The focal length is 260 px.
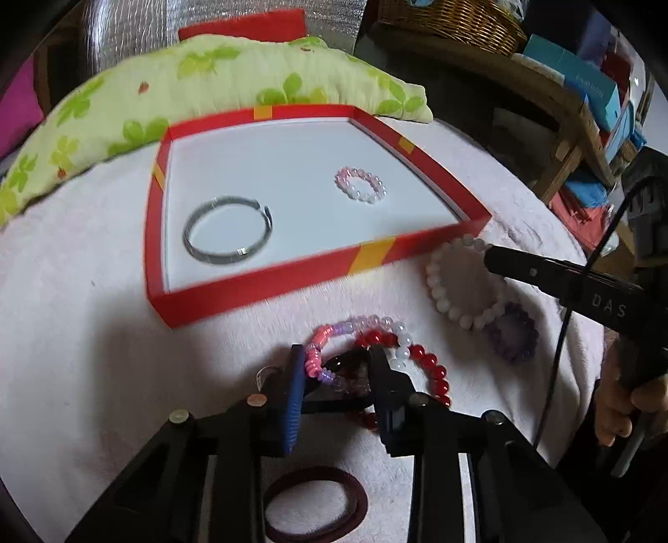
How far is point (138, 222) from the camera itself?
0.167 m

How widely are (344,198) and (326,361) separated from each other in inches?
5.43

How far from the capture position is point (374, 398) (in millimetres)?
85

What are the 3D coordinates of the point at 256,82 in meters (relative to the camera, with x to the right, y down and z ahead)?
(-0.111, -0.292, 0.267)

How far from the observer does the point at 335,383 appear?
116mm

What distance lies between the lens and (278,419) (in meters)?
0.069

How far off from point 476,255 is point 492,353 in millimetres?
72

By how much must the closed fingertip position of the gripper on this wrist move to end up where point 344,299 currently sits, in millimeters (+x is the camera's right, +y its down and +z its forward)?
(7, -27, 24)

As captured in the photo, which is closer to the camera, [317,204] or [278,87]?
[317,204]

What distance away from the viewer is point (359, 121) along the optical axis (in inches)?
12.53

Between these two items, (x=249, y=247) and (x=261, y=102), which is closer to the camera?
(x=249, y=247)

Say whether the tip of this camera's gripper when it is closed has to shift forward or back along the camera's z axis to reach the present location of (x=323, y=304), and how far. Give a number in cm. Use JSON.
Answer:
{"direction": "forward", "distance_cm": 2.0}

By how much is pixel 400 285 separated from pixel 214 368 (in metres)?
0.126

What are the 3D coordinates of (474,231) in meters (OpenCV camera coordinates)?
(0.126, -0.050, 0.202)

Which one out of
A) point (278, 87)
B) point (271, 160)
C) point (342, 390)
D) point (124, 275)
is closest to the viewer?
point (342, 390)

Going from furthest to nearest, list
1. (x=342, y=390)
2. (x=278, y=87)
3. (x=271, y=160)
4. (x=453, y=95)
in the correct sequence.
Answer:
(x=453, y=95)
(x=278, y=87)
(x=271, y=160)
(x=342, y=390)

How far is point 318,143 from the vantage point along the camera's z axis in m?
0.265

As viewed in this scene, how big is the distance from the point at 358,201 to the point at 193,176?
0.512 feet

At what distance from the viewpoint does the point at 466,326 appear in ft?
0.509

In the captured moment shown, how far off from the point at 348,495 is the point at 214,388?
86 millimetres

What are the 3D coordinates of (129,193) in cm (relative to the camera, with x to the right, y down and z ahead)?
(-20.8, -9.5, 18.6)

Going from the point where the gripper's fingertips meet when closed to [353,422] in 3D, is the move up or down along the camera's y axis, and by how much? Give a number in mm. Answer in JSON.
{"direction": "down", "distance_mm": 33}

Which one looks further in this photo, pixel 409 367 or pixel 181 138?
pixel 181 138

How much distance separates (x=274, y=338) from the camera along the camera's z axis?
0.441 feet

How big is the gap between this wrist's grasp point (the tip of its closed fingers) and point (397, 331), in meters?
0.040

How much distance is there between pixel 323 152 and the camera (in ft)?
0.826

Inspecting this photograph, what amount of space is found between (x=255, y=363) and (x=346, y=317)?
5.8cm
